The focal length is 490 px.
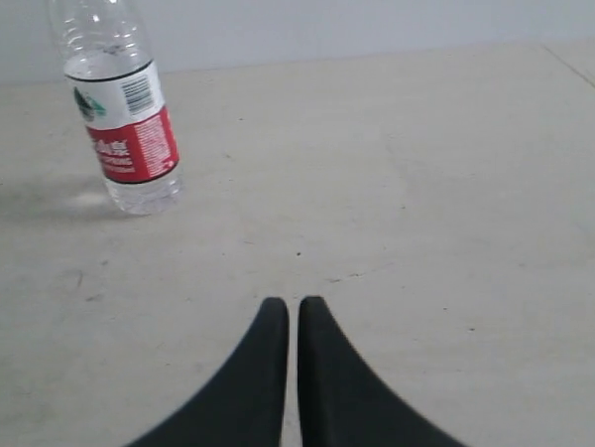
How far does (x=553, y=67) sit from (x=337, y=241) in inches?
15.67

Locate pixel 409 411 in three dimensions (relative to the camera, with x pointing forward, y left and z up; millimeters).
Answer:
(73, -16, -27)

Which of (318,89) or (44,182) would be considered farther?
(318,89)

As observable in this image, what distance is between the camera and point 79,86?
1.149 feet

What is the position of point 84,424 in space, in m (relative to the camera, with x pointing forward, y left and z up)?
(0.281, 0.119, -0.112)

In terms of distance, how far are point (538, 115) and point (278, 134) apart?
10.56 inches

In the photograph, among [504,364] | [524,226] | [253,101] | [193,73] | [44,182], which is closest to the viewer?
[504,364]

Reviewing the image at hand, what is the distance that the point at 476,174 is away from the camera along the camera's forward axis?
0.430 metres

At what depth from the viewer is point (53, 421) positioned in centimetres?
28.4

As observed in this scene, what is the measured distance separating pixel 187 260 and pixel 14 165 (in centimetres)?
24.9

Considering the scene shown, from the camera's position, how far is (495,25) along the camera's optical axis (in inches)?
24.70

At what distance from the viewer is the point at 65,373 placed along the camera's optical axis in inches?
12.08

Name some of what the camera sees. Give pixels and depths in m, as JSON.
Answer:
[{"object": "bottle", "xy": [123, 112], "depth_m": 0.359}]

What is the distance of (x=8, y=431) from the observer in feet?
0.923

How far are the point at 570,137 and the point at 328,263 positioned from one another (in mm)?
281

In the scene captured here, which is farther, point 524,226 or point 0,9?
point 0,9

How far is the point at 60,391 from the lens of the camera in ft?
0.978

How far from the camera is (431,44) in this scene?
25.18 inches
